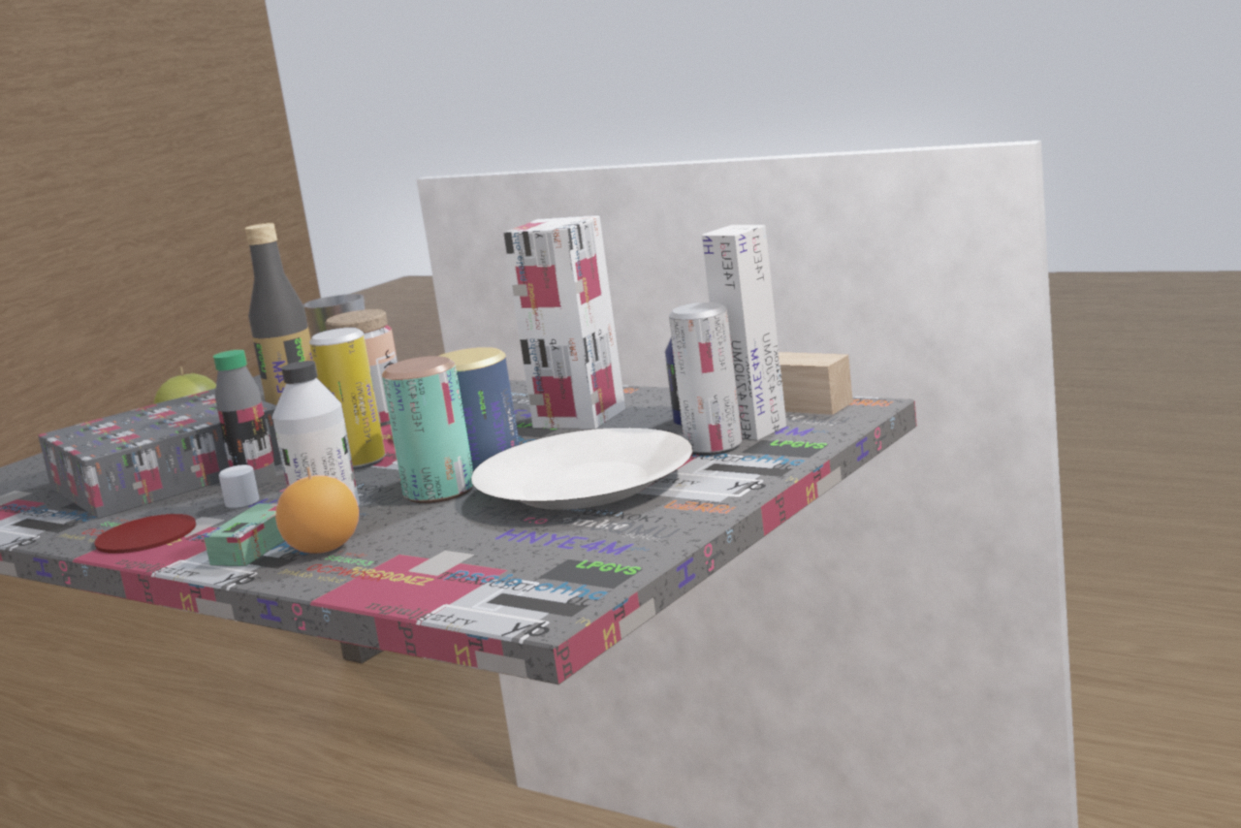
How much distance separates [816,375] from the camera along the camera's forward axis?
142.7 cm

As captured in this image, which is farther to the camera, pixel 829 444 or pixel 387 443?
pixel 387 443

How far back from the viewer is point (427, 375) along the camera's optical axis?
4.239ft

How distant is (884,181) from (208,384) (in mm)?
824

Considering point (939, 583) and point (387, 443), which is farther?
point (939, 583)

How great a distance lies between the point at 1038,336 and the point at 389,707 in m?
1.585

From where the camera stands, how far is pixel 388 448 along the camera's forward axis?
59.92 inches

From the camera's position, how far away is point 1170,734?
7.717ft

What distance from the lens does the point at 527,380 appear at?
1.508 m

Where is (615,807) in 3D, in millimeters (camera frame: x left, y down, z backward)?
(8, 625, -2345)

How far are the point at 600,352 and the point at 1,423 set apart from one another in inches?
144.99

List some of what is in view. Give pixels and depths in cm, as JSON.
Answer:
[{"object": "cylinder", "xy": [238, 487], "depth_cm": 138.2}]

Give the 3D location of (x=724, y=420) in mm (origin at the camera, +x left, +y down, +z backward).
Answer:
(-95, 6, -1344)

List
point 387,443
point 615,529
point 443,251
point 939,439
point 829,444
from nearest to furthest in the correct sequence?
point 615,529, point 829,444, point 387,443, point 939,439, point 443,251

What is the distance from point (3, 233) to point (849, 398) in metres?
3.939

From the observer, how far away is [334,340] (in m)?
1.426

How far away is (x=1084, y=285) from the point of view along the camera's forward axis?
5.507 m

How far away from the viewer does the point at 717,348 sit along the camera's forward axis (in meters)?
1.327
